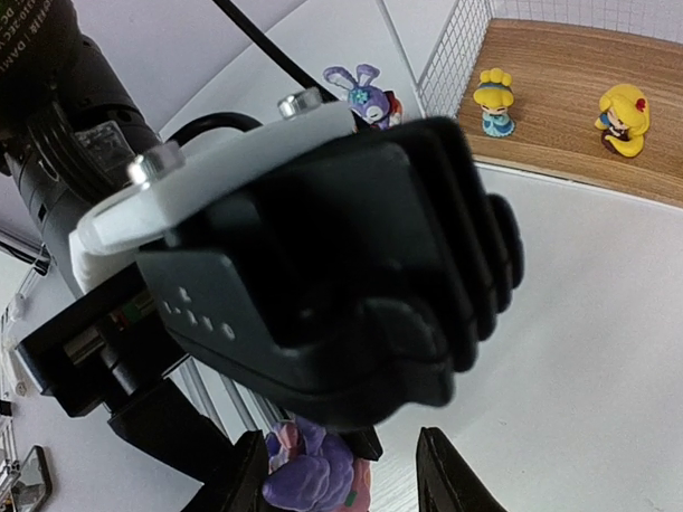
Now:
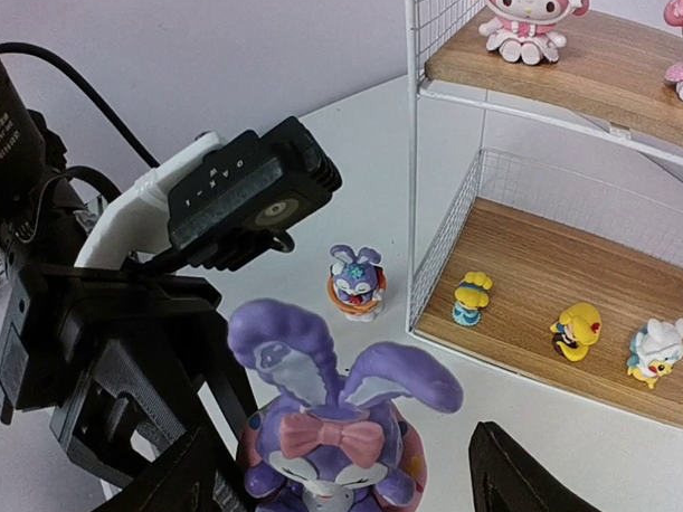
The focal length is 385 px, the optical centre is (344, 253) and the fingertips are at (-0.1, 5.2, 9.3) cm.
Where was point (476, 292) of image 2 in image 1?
[496, 89]
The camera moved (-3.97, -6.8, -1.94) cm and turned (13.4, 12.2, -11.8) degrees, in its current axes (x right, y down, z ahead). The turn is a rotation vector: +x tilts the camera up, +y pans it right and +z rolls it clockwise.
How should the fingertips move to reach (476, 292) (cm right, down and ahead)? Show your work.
Match in image 1: (496, 89)
Lens distortion: too large to triangulate
Depth by eye ≈ 30.0 cm
Right of the camera ≈ 10.8 cm
Down from the camera ≈ 3.2 cm
Offset = (right, down, depth) - fingertips = (10.8, 3.2, 30.0) - (-0.1, 5.2, 9.3) = (10.9, -2.0, 20.7) cm
Between the fingers? no
